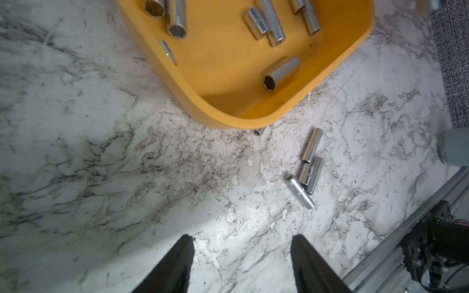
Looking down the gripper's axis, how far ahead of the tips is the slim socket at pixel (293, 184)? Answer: Close to 3.3 inches.
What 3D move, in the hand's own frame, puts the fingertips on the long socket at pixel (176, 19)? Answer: The fingertips need to go 2.0 inches left, 4.6 inches up and 4.0 inches forward.
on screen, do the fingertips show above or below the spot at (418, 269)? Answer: The fingertips appear above the spot at (418, 269) in the frame.
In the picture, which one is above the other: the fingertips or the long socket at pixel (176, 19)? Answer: The long socket at pixel (176, 19) appears above the fingertips in the picture.
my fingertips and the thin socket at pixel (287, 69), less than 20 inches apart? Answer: yes
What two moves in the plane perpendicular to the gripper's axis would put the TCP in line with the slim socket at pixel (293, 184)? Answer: The alignment correction needed for the slim socket at pixel (293, 184) in the end effector's frame is 2.4 inches right and 1.1 inches down.
